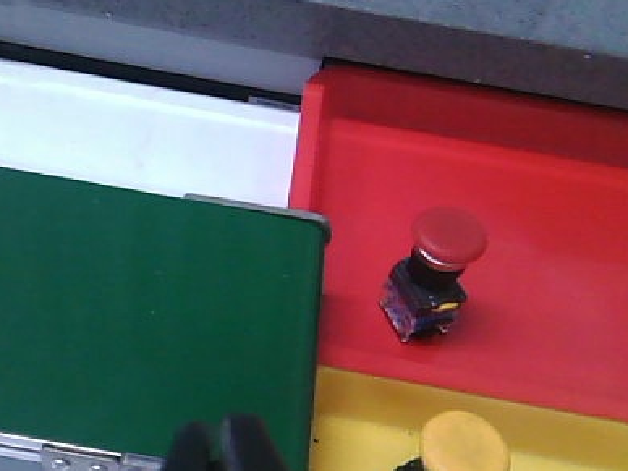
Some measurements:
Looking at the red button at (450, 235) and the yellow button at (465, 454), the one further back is the red button.
